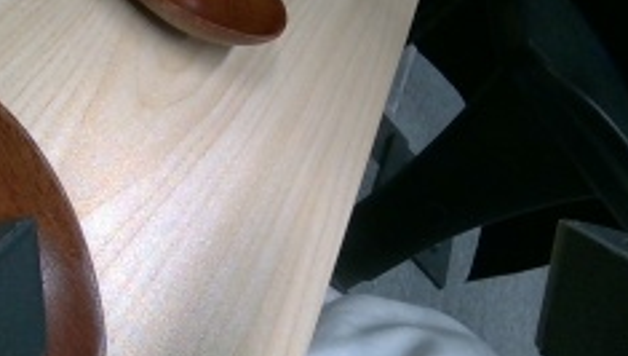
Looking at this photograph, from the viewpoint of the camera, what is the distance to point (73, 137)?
0.118 meters

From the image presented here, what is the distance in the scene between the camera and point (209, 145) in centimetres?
14.7

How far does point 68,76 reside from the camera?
0.403ft

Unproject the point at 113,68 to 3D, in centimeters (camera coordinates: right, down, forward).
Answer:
(-4.7, -2.6, 13.3)

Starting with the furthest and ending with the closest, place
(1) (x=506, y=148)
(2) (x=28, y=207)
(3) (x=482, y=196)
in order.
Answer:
(3) (x=482, y=196)
(1) (x=506, y=148)
(2) (x=28, y=207)

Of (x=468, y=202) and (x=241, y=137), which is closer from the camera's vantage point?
(x=241, y=137)

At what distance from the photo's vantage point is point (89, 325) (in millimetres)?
93

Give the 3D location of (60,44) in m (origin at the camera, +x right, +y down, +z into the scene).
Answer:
(-0.057, -0.030, 0.124)

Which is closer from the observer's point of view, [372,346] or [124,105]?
[124,105]

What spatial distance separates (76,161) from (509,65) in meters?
0.246

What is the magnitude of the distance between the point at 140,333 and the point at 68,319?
26 millimetres

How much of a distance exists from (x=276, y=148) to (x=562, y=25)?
0.782 feet

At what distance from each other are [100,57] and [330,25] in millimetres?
102

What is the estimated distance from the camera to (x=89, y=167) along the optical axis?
0.389 feet

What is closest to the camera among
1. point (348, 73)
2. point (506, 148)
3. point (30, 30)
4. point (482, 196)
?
point (30, 30)

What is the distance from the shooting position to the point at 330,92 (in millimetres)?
198

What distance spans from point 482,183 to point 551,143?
2.12 inches

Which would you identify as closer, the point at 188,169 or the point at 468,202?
the point at 188,169

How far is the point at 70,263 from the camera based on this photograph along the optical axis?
90 mm

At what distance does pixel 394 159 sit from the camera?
143.9 cm

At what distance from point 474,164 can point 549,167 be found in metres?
0.043

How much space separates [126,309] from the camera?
0.371ft

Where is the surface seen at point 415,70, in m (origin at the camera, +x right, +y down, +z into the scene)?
(0.275, -0.295, 1.679)
